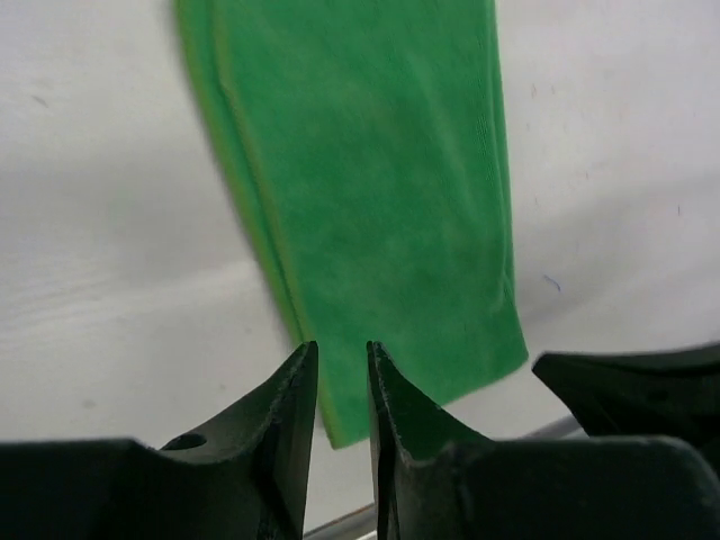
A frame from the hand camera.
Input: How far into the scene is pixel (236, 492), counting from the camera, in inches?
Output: 2.0 inches.
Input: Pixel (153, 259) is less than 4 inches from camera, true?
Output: no
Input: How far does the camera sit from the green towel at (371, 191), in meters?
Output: The depth is 0.233 meters.
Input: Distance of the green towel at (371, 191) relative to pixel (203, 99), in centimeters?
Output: I'd say 9.2 centimeters.
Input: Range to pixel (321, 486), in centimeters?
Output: Close to 29.4 centimeters.
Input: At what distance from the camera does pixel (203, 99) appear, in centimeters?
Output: 19.9 centimeters.
